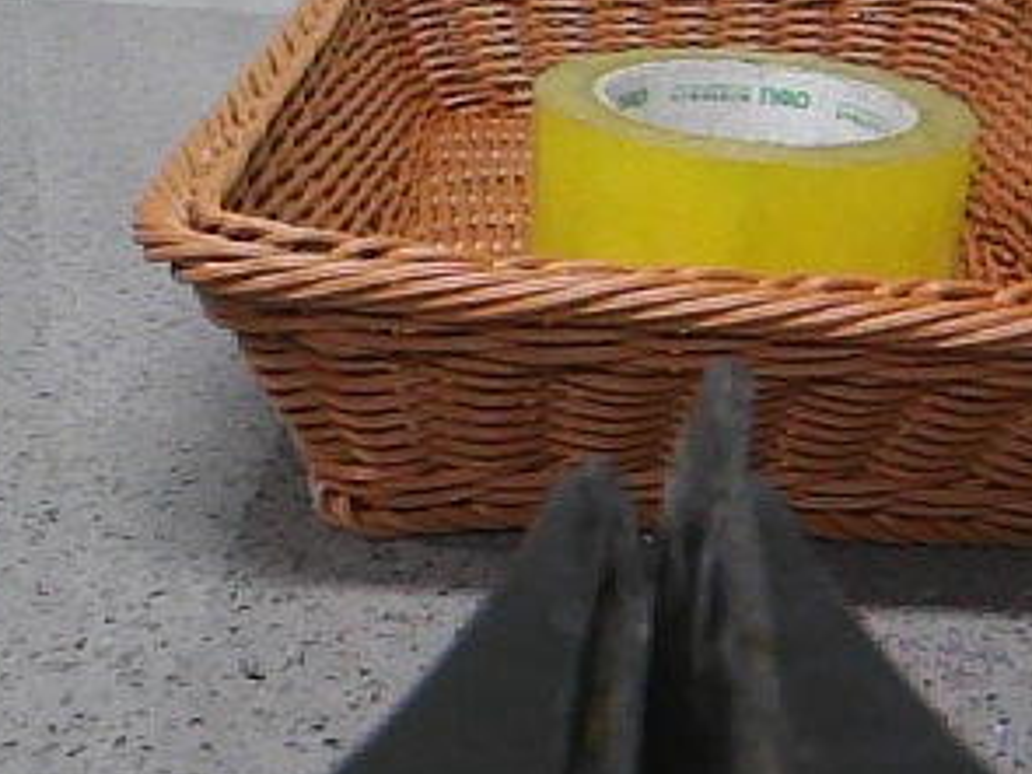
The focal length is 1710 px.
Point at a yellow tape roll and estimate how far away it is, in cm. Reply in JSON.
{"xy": [764, 162], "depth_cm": 37.8}
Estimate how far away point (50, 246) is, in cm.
48.7
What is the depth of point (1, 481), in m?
0.353
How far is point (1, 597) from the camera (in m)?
0.313
